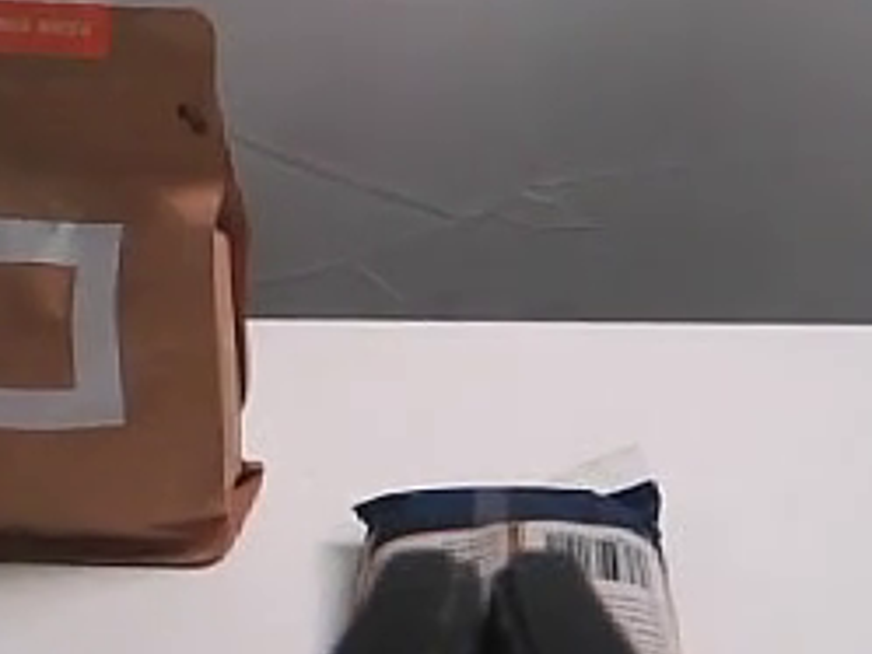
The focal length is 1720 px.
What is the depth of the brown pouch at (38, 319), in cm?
57.5
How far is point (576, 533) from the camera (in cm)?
53.2
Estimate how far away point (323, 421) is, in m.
0.663
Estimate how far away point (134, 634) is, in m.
0.534
